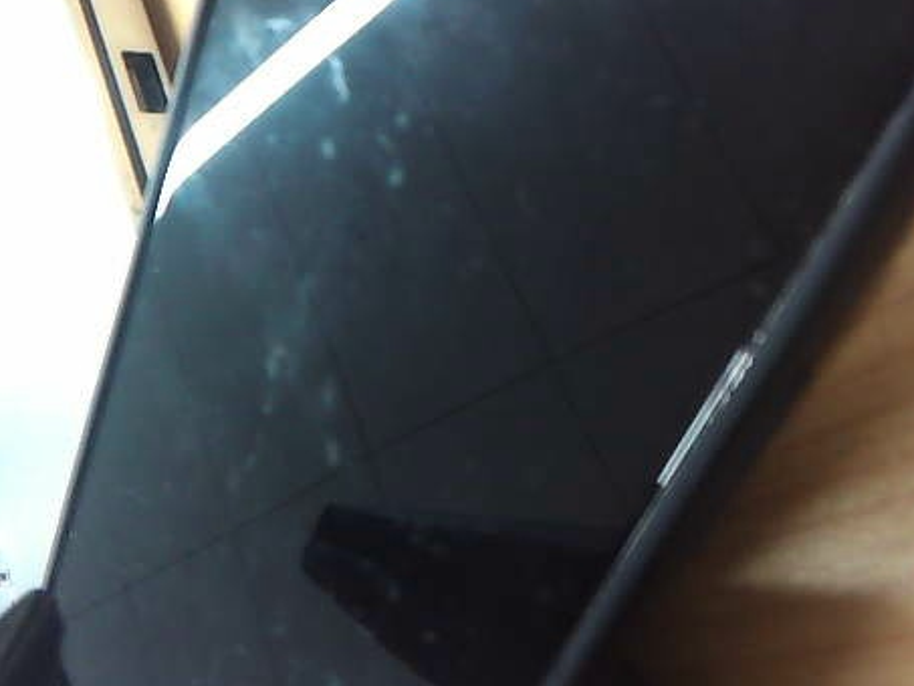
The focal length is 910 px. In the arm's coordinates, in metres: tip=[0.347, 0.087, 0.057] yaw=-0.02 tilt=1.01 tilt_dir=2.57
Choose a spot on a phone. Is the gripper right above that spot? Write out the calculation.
Phone: pixel (567, 101)
Where the gripper would land: (373, 607)
Offset right in the image ≈ 0.022 m
Offset up in the image ≈ 0.053 m
Image right, in the arm's axes = (cos(yaw), sin(yaw)) = (cos(-0.02), sin(-0.02)) = (1.000, -0.020)
Image up, in the arm's axes = (-sin(yaw), cos(yaw)) = (0.020, 1.000)
Move = offset right × image right + offset up × image up = 0.022 × (1.000, -0.020) + 0.053 × (0.020, 1.000) = (0.023, 0.053) m
Goal = tip + move = (0.347, 0.087) + (0.023, 0.053) = (0.370, 0.140) m
Length of the move = √(0.023² + 0.053²) = 0.058 m
Lined up (within 0.02 m)? 0.058 ≥ 0.02, so no
